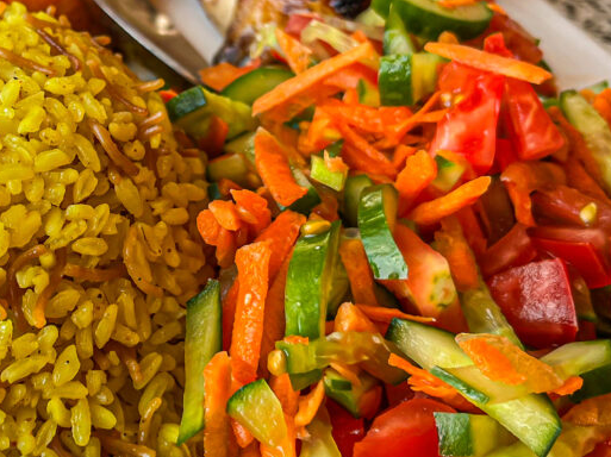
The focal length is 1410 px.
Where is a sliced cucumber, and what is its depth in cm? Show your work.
Location: (478, 386)
Edge pixels: (391, 323), (554, 439)
Size in the image = √((554 - 391)² + (439 - 323)²) = 200 px
True size ≈ 4.3 cm
Depth = focal length · true size / size in the image = 1410 · 4.3 / 200 = 30.3 cm
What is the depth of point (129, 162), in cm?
34.6
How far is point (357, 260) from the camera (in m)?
0.330
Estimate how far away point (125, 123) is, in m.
0.351
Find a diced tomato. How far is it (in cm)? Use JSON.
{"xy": [398, 439], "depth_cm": 30.6}
